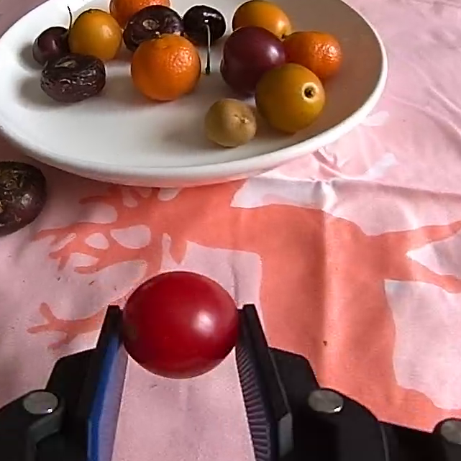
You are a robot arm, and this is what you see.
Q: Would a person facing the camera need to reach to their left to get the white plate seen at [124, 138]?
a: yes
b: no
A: b
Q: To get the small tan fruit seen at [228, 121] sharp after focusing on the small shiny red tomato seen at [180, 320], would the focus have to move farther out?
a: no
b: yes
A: b
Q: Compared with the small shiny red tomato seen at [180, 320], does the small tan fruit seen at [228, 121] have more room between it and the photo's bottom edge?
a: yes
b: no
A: a
